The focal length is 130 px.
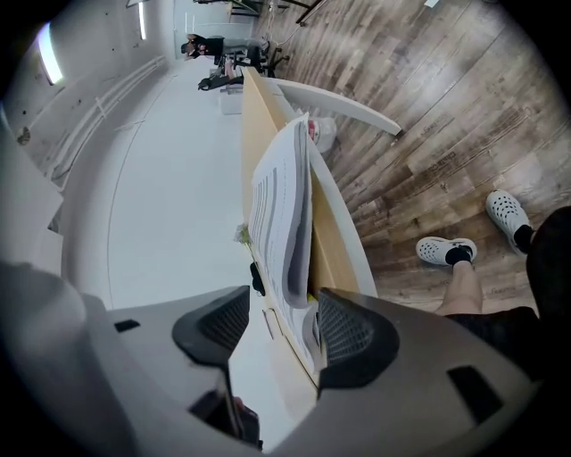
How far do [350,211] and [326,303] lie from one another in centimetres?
105.1

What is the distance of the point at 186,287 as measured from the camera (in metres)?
0.838

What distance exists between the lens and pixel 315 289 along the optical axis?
0.420 ft

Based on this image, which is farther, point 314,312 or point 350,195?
point 350,195

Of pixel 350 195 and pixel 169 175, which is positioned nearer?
pixel 350 195

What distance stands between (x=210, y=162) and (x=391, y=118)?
1.569 metres

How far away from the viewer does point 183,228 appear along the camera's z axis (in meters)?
0.975

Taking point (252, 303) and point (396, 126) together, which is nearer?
point (396, 126)

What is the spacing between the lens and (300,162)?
10.2cm

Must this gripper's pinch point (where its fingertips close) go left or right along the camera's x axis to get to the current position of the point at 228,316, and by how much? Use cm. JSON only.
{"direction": "left", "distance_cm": 2.5}

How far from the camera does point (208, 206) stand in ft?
3.600

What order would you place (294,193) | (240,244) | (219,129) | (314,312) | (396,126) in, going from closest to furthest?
(294,193) < (314,312) < (396,126) < (240,244) < (219,129)

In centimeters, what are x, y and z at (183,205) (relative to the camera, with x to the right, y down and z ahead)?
(-91.9, -16.9, 103.5)

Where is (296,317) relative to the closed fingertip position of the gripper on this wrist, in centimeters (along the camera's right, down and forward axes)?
(2.0, 5.6, 3.3)

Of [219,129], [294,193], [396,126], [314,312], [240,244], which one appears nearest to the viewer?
[294,193]

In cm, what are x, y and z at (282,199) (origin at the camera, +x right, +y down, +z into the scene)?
(-0.3, -2.5, 13.0)

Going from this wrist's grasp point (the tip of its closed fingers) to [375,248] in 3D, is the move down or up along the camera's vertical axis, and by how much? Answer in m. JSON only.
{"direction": "down", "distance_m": 0.115}

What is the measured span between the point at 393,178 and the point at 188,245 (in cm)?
149.5

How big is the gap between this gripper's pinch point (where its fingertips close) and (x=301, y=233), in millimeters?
53

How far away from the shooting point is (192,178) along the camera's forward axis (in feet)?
3.742

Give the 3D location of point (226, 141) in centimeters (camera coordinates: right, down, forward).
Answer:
(-71.9, -100.3, 140.0)

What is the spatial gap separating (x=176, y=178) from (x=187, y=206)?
0.372 metres

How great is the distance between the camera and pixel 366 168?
2.546ft

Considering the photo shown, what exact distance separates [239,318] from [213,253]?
1076 mm

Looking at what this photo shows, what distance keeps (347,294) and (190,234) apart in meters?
1.225

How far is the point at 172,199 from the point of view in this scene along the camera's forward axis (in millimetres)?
1023

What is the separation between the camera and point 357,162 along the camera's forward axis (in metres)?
0.830
